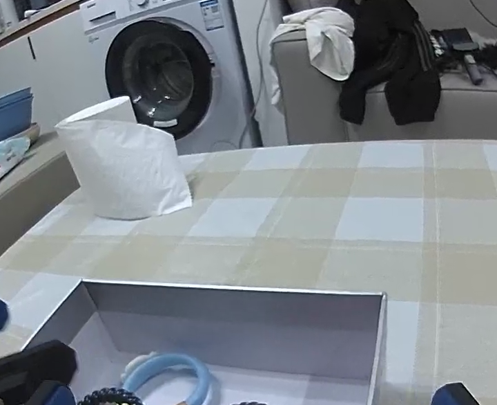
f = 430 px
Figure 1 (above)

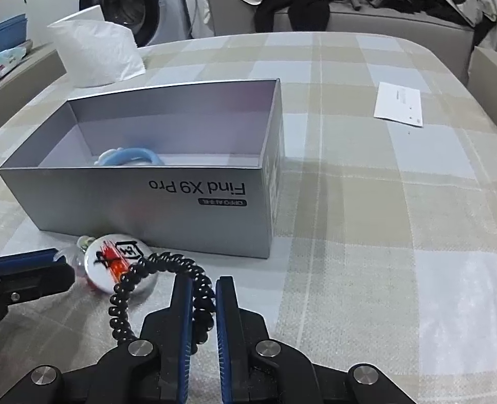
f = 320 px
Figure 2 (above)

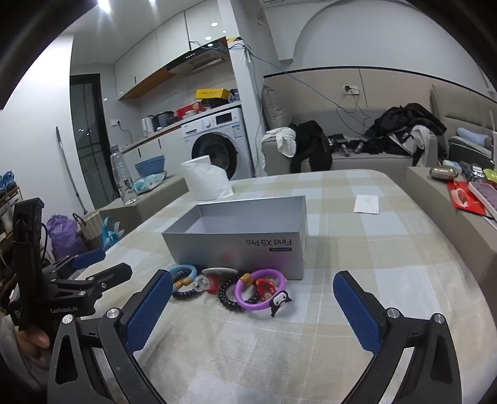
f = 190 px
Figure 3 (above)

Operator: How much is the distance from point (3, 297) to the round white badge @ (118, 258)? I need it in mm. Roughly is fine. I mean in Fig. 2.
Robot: 69 mm
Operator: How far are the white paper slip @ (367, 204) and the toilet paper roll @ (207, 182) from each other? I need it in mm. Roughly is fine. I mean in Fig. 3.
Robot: 417 mm
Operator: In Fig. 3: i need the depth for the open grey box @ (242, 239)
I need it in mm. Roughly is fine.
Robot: 200 mm
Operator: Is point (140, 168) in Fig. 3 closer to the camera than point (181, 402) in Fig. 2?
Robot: nope
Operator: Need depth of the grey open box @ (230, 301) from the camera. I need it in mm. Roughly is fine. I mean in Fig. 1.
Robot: 212 mm
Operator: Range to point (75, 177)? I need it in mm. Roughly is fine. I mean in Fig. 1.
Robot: 659 mm
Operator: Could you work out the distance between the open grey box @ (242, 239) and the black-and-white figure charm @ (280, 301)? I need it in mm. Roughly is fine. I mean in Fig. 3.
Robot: 75 mm
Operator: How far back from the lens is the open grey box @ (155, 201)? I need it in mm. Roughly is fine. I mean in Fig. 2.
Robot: 156 mm
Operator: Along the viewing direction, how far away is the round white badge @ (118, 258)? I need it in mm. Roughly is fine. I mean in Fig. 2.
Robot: 163 mm
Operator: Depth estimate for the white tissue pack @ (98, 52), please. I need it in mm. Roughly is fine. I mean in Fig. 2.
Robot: 399 mm
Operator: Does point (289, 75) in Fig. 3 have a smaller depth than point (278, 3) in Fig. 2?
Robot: nope
